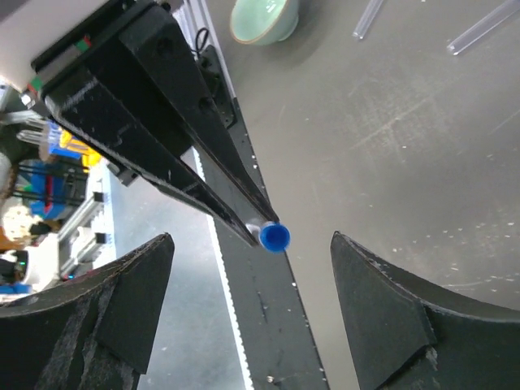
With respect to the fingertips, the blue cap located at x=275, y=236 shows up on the right side of the frame.
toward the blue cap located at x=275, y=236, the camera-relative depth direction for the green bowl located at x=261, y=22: closer
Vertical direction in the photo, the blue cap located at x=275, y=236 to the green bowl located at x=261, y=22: up.
